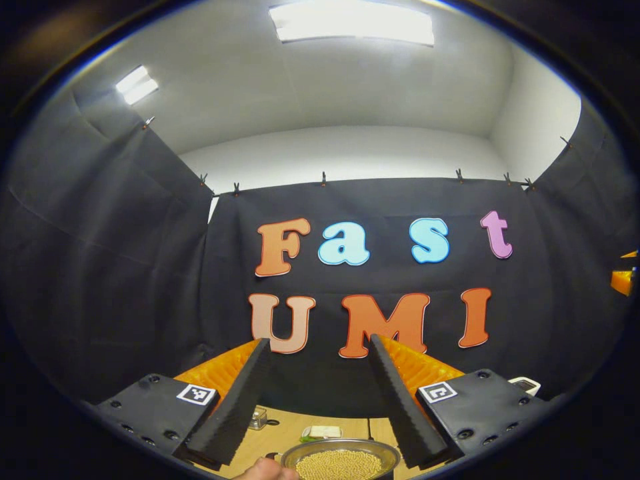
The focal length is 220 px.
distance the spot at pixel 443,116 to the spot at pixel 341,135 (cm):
132.4
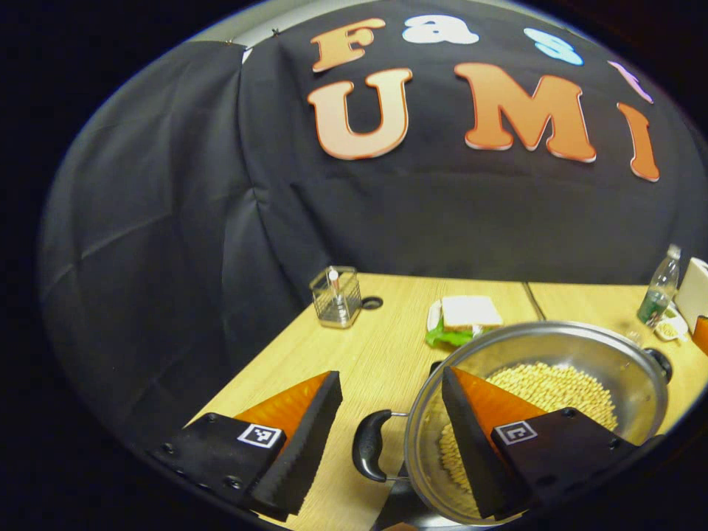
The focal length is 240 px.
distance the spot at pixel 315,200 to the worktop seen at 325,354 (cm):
52.0
